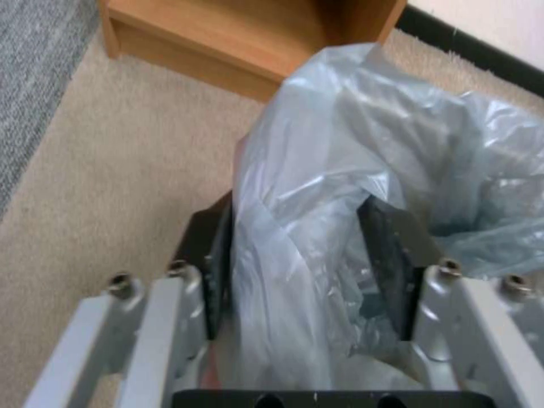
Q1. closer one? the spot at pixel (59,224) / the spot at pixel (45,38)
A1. spot at pixel (59,224)

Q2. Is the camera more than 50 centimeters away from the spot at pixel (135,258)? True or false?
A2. False

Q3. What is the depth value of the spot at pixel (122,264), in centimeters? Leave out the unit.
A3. 32.1

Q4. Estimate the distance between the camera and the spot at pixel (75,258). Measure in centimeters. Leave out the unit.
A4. 31.0

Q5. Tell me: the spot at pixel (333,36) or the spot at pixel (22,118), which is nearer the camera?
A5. spot at pixel (22,118)

